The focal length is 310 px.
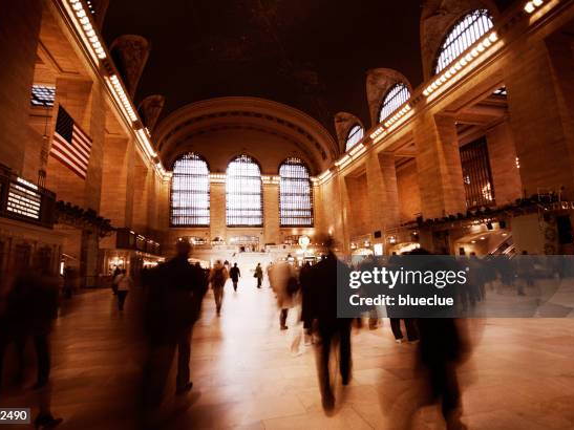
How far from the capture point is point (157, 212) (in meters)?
29.0

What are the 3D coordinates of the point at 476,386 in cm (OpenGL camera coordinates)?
(166, -150, -273)

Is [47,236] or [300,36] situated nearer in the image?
[47,236]

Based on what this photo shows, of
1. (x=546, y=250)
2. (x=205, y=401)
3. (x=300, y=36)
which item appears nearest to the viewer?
(x=205, y=401)

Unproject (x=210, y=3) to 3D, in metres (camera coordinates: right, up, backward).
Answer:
(-4.34, 11.93, -17.14)

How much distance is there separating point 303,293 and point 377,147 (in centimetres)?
2110

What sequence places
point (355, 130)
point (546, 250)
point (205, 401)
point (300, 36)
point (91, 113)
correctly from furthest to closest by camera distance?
1. point (355, 130)
2. point (300, 36)
3. point (91, 113)
4. point (546, 250)
5. point (205, 401)

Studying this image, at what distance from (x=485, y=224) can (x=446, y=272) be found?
13.7m

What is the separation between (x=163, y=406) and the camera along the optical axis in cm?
239

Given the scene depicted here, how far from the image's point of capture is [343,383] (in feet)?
8.66

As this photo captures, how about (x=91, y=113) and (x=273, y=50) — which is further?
(x=273, y=50)

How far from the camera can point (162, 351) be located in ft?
7.01

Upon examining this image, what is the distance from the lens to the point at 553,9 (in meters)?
10.7

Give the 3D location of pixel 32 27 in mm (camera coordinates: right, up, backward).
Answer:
(-7291, 5351, -8540)

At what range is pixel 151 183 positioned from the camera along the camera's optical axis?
25.7 metres

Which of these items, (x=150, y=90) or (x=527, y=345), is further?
(x=150, y=90)

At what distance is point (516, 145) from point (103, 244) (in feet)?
63.9

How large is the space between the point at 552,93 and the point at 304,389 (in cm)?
1365

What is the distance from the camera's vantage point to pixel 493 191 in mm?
20482

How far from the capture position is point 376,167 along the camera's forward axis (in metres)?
22.7

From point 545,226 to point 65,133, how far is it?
16443 mm

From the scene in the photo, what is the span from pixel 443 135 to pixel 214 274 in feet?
48.5

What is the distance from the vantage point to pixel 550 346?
3841mm
